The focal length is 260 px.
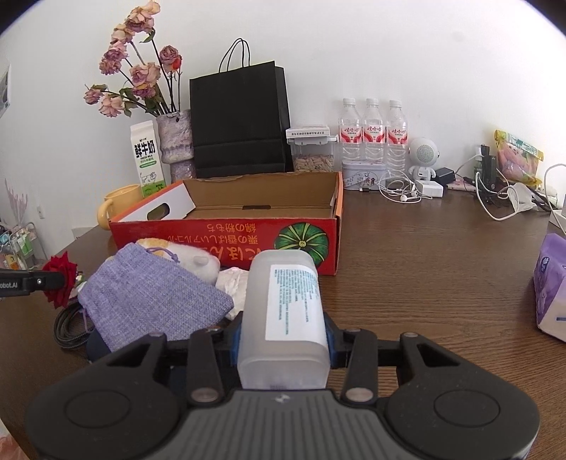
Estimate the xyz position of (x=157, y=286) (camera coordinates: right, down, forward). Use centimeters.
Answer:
(-10.5, 2.6, 20.2)

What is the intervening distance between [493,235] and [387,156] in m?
0.357

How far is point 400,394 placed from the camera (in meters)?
0.052

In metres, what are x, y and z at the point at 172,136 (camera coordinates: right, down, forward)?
(-0.306, -0.329, 0.628)

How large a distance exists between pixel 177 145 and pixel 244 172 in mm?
212

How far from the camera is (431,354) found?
0.074m

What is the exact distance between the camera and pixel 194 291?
0.199 meters

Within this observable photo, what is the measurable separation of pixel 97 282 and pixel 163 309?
8.9 cm

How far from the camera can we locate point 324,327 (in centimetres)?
10.8

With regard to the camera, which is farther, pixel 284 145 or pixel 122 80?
pixel 122 80

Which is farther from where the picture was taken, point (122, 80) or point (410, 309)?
point (122, 80)

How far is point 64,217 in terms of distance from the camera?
1.068 meters

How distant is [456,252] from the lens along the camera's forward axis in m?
0.315

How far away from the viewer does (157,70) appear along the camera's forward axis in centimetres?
49.3

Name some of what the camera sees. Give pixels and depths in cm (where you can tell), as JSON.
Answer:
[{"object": "purple tissue pack", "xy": [552, 283]}, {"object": "frosted white bottle", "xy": [285, 318], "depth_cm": 10.7}, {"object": "rose", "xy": [69, 274], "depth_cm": 21.2}]

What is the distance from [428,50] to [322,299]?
2.391 feet

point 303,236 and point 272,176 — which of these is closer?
point 303,236

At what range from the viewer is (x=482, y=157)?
54.1cm
